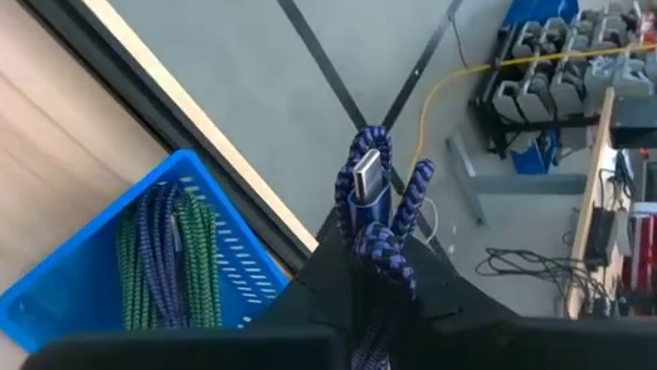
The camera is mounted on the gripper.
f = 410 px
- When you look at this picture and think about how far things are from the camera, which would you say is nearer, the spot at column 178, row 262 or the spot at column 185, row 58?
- the spot at column 178, row 262
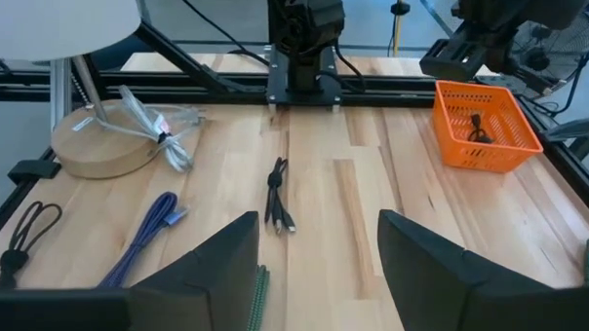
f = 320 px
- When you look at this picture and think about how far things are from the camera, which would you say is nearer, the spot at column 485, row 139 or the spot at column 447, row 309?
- the spot at column 447, row 309
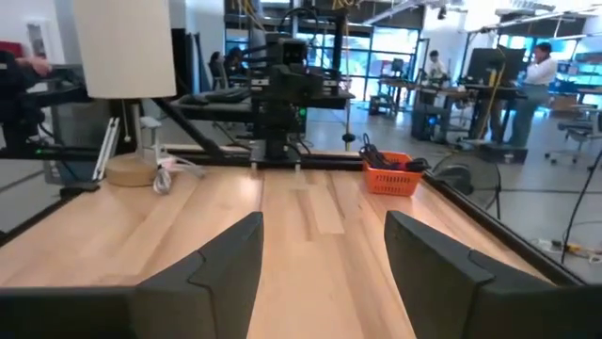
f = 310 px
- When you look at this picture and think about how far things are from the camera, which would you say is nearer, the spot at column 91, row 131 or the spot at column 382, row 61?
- the spot at column 91, row 131
